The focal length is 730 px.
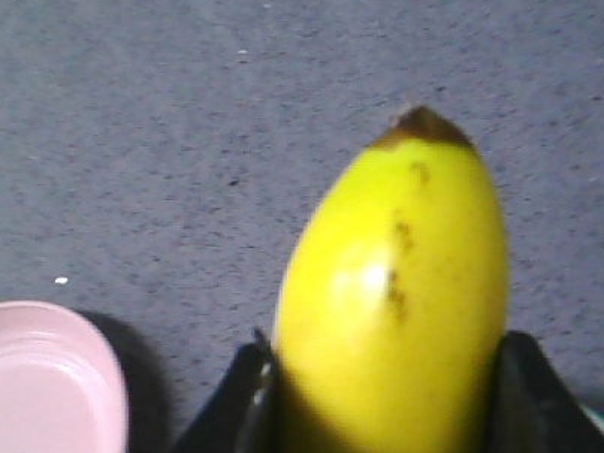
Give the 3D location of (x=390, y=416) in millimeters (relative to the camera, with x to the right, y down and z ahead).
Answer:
(11, 23, 91)

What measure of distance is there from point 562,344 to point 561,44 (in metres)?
0.191

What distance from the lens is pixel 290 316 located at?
0.100 m

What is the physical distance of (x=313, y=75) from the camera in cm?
48.5

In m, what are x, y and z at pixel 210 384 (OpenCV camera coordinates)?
(-0.047, 0.081, 0.385)

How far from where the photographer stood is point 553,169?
0.380m

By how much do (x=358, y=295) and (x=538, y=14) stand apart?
1.321 feet

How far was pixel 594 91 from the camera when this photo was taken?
15.62 inches

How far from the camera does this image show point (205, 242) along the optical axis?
0.438 metres

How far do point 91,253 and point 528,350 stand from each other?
0.403 metres

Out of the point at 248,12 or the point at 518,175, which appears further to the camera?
the point at 248,12

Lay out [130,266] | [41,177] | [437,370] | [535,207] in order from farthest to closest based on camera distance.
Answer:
[41,177]
[130,266]
[535,207]
[437,370]

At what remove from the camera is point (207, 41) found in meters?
0.546

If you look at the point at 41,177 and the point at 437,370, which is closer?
the point at 437,370

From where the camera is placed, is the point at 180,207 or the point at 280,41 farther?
the point at 280,41

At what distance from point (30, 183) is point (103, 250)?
0.102 metres

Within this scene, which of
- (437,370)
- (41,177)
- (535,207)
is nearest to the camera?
(437,370)

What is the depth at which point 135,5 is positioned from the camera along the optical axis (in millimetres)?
607

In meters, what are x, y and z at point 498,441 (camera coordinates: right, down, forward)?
(0.025, 0.027, 0.093)

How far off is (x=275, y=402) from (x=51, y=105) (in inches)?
20.59

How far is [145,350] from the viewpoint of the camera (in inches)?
16.16

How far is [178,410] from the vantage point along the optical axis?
384 millimetres
